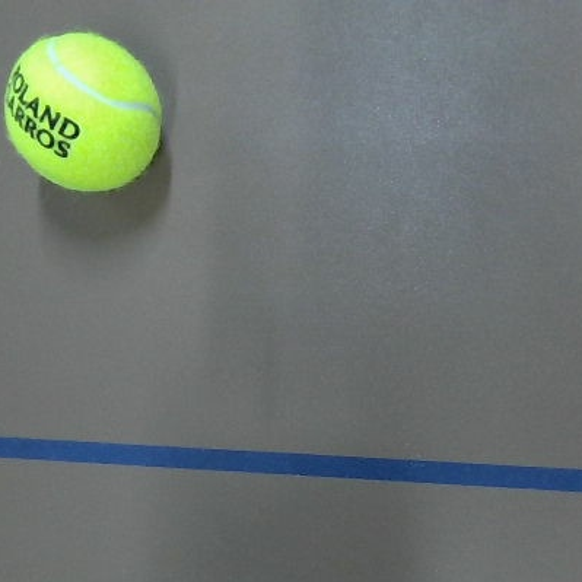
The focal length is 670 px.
Does the width of the lettered ball seen at <82, 113> exceed 4 inches? -> No
Along the viewing direction, how far away is the lettered ball seen at <82, 113> in inches? Digits only. -> 11.2
